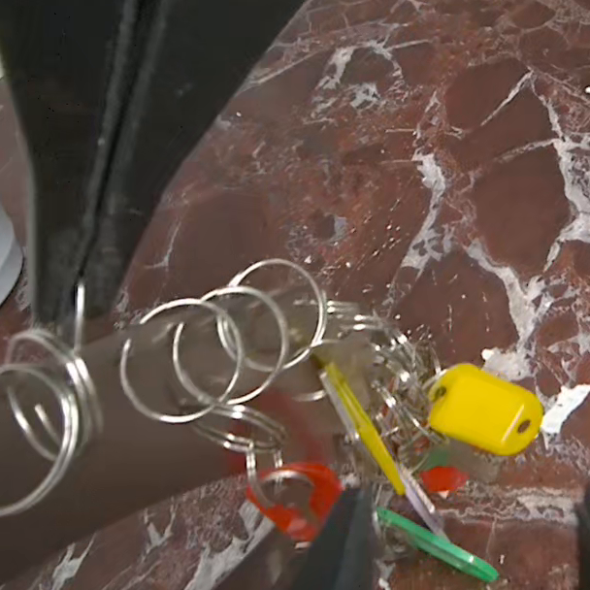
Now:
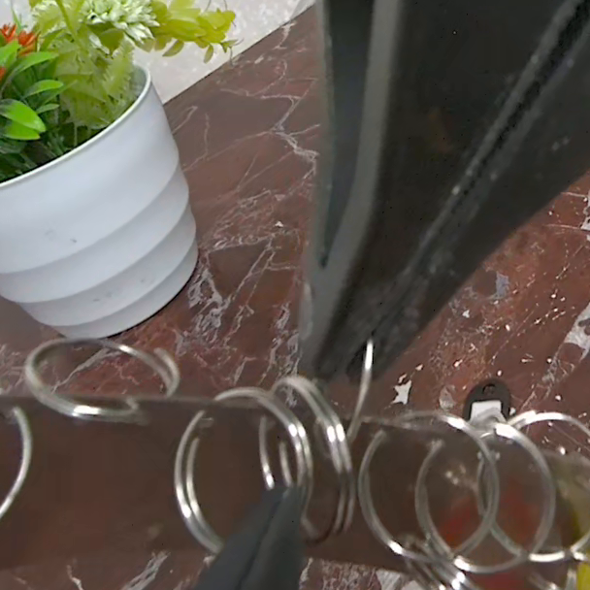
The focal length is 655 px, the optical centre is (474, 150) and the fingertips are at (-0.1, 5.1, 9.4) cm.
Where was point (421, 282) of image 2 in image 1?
[106, 223]
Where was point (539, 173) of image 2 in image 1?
[176, 115]
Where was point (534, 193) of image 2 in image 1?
[182, 133]
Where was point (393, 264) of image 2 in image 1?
[71, 212]
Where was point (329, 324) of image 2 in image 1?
[36, 275]
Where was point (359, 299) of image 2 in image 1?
[52, 247]
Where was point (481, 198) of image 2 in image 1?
[131, 144]
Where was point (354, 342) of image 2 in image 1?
[65, 284]
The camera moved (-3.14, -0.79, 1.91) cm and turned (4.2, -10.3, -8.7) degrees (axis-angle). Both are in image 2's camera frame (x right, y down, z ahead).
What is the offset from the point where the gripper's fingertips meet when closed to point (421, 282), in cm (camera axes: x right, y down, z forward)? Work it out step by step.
Same point in image 1: (106, 223)
Lens distortion: small
With the camera's turn undone = (106, 223) rotated by (-4.2, 10.3, 8.7) degrees = (236, 220)
Disparity in x = 236 − 421 = -185 px
Pixels from centre = 236 − 474 = -238 px
Depth = (focal length × move right − pixels from centre × move ahead) / disparity = (655 × (-3.14) − (-238) × 1.91) / (-185) = (-2056.7 − (-454.58)) / (-185) = -1602.12 / (-185) = 8.7 cm
Right of the camera = (x − centre x) × depth / focal length = (421 − 474) × 8.7 / 655 = -0.7 cm
Down from the camera = (y − centre y) × depth / focal length = (282 − 150) × 8.7 / 655 = 1.8 cm
From the fingertips = (right, down, depth) − fingertips = (-0.7, 1.8, 8.7) − (-0.1, 5.1, 9.4) = (-0.6, -3.3, -0.7) cm
Between the fingers? no
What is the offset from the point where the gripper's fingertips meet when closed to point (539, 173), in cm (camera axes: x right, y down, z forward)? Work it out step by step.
Same point in image 1: (176, 115)
Lens distortion: small
With the camera's turn undone = (176, 115) rotated by (-4.2, 10.3, 8.7) degrees = (314, 130)
Disparity in x = 314 − 539 = -225 px
Pixels from centre = 314 − 474 = -160 px
Depth = (focal length × move right − pixels from centre × move ahead) / disparity = (655 × (-3.14) − (-160) × 1.91) / (-225) = (-2056.7 − (-305.6)) / (-225) = -1751.1 / (-225) = 7.8 cm
Right of the camera = (x − centre x) × depth / focal length = (539 − 474) × 7.8 / 655 = 0.8 cm
Down from the camera = (y − centre y) × depth / focal length = (173 − 150) × 7.8 / 655 = 0.3 cm
From the fingertips = (right, down, depth) − fingertips = (0.8, 0.3, 7.8) − (-0.1, 5.1, 9.4) = (0.9, -4.8, -1.6) cm
Between the fingers? no
